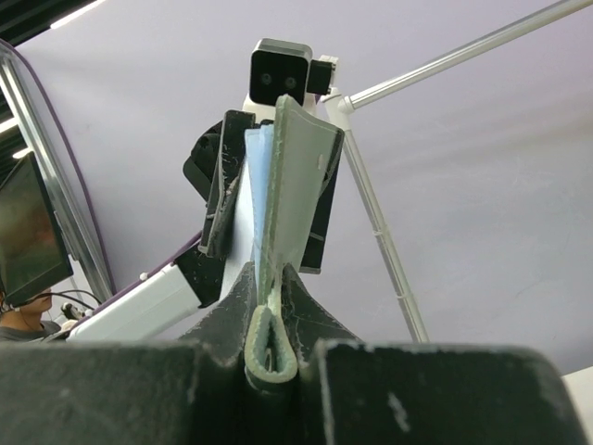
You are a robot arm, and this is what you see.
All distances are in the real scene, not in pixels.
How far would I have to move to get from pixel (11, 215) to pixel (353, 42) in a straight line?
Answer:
My estimate is 66.5 centimetres.
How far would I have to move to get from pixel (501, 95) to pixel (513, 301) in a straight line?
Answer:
My estimate is 35.5 centimetres.
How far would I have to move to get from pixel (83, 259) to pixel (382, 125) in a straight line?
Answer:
My estimate is 59.6 centimetres.
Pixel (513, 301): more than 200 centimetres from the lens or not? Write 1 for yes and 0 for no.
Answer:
0
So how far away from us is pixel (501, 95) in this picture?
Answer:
68.8 centimetres.
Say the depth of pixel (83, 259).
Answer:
Its depth is about 72.7 centimetres.
